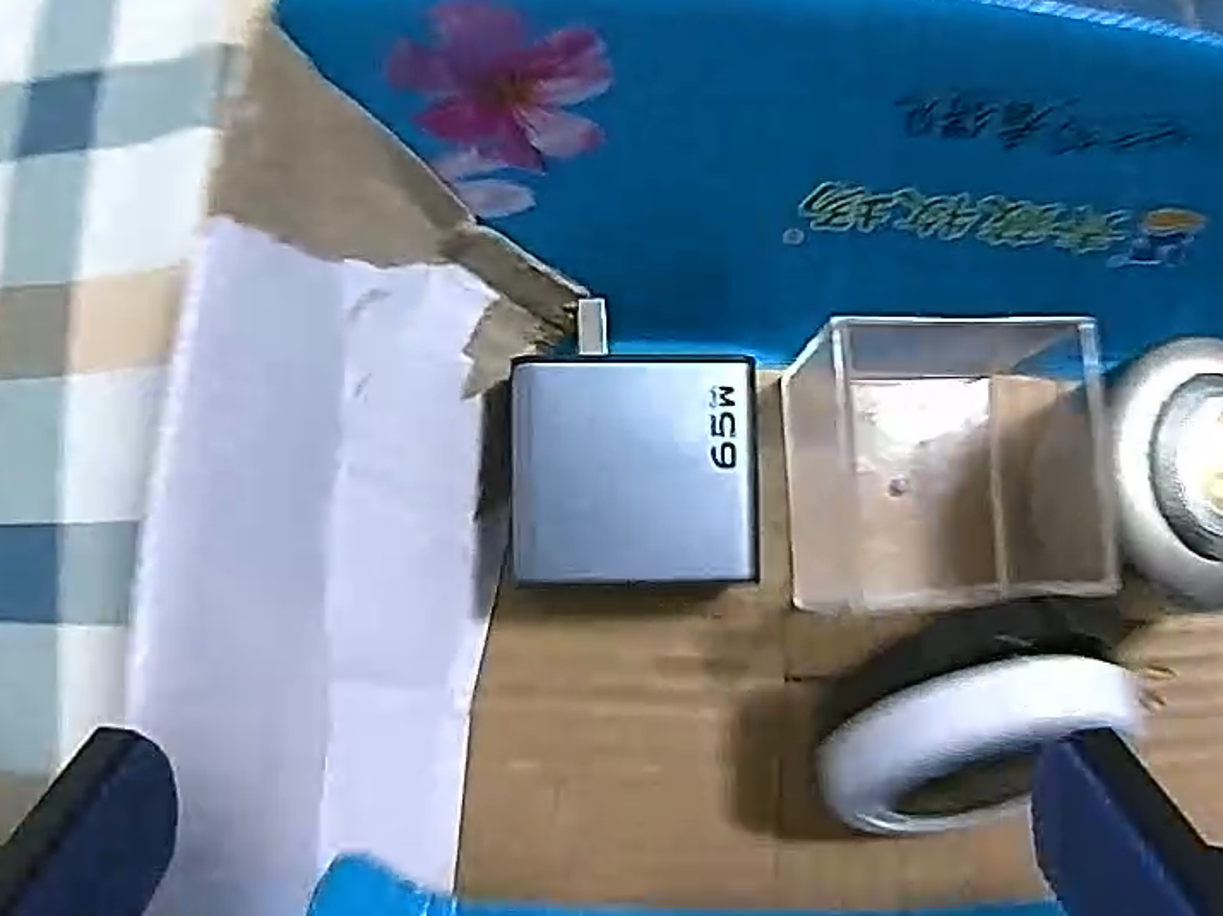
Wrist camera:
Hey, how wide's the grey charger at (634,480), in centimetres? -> 5.6 centimetres
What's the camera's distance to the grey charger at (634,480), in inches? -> 9.5 inches
